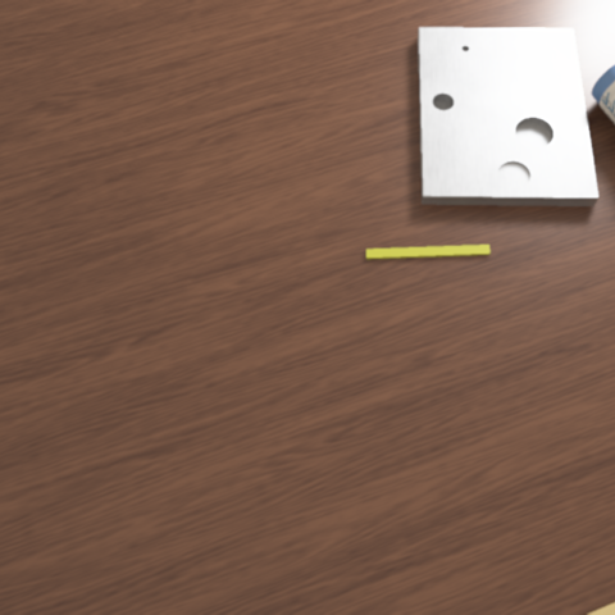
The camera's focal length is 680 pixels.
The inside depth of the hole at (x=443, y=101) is 11 mm.
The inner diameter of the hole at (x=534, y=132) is 39 mm.
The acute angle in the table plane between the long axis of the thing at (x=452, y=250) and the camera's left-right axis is 0°.
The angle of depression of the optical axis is 66°.
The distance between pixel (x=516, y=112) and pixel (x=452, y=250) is 170 mm.
